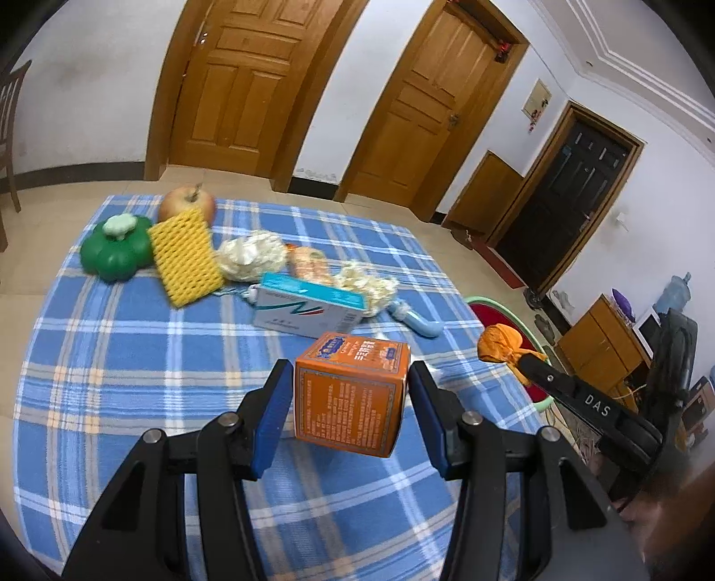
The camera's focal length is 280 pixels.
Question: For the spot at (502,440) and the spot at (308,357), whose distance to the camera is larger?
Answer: spot at (308,357)

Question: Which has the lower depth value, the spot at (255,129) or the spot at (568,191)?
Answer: spot at (255,129)

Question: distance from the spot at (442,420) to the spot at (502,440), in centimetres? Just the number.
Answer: 1.9

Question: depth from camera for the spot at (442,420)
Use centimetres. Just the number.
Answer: 7.3

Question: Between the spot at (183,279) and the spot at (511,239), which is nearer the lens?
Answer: spot at (183,279)

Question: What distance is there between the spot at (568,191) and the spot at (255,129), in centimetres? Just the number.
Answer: 287.3

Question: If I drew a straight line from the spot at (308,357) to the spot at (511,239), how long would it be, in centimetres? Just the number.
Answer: 317.9

